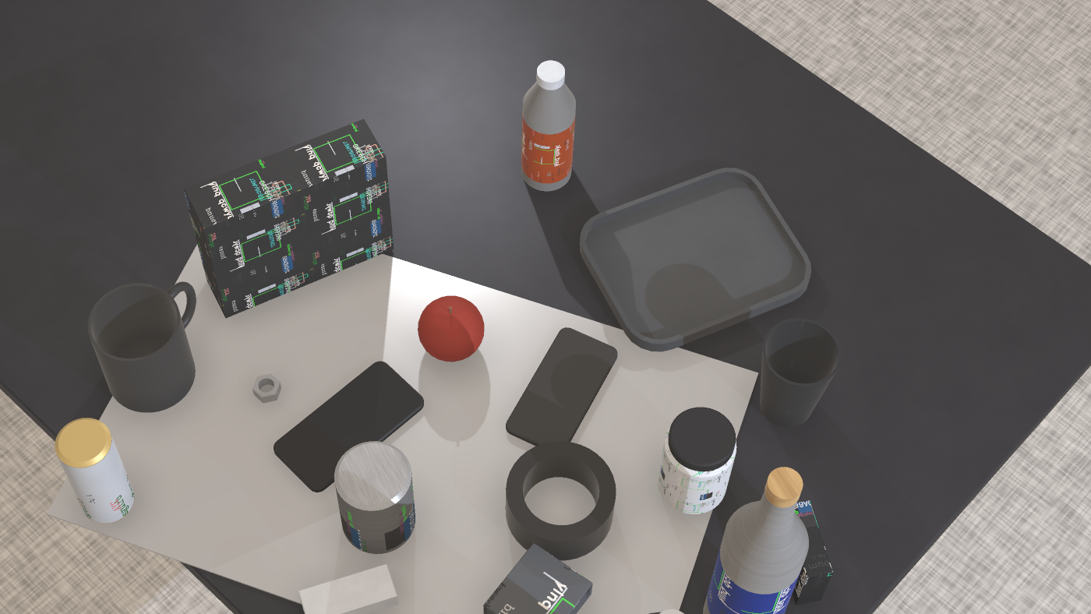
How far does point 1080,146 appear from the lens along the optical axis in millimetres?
2981

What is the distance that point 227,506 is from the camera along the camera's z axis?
5.796 ft

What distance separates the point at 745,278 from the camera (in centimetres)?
192.5

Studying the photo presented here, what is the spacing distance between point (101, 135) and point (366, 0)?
1.189ft

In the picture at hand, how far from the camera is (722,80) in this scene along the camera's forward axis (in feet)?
6.82

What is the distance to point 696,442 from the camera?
66.75 inches

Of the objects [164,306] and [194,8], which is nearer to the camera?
[164,306]

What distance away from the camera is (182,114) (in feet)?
6.66

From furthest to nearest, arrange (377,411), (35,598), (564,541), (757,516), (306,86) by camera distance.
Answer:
1. (35,598)
2. (306,86)
3. (377,411)
4. (564,541)
5. (757,516)

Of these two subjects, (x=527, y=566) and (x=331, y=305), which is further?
(x=331, y=305)

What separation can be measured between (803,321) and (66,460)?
2.420 feet

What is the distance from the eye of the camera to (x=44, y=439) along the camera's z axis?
2635mm

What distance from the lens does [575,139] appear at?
6.646ft

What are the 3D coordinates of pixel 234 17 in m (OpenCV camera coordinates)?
(-0.375, -0.350, 2.109)

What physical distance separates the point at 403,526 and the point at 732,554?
0.35 m

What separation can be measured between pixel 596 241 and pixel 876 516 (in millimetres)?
433

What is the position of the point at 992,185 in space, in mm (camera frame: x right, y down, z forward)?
(752, -205, 2933)
